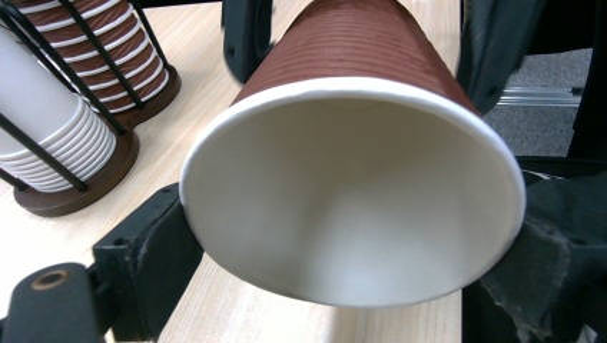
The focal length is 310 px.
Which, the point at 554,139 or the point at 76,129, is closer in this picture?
the point at 76,129

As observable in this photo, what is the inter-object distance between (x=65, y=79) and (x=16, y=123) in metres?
0.080

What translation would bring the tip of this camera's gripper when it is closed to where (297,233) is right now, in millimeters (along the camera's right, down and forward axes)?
(-12, 13, -13)

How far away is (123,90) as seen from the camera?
290 mm

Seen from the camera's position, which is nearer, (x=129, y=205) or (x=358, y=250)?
(x=358, y=250)

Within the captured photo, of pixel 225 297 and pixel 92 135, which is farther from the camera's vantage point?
pixel 92 135

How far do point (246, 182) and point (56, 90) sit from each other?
0.222 m

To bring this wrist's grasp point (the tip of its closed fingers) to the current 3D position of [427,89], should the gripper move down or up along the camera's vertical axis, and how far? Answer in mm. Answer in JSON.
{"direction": "up", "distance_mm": 22}

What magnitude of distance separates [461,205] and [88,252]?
24.8cm

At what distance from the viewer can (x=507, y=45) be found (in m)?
0.090

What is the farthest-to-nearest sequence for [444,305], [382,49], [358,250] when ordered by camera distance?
[444,305] → [358,250] → [382,49]

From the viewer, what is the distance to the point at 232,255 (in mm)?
92

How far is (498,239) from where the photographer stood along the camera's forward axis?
0.241ft

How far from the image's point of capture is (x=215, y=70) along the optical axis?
34.8cm

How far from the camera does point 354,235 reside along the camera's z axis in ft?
0.327

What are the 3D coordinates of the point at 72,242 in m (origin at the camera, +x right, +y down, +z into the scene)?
(-0.173, 0.053, 0.231)

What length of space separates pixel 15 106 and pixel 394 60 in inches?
9.91

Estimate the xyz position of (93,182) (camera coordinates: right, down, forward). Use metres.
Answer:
(-0.171, 0.008, 0.251)

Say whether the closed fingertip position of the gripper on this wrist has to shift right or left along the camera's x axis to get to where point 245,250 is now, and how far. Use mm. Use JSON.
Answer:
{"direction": "left", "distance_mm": 27}

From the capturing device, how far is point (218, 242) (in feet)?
0.294

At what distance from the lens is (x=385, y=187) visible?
0.320ft

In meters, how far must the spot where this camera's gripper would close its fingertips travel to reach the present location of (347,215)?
0.013

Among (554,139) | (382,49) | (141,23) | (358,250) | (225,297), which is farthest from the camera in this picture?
(554,139)

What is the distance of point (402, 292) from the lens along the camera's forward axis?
91mm

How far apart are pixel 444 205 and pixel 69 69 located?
0.276 metres

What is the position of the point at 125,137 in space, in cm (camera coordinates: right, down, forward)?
(-16.2, -3.1, 28.0)

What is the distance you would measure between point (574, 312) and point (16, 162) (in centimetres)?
30.9
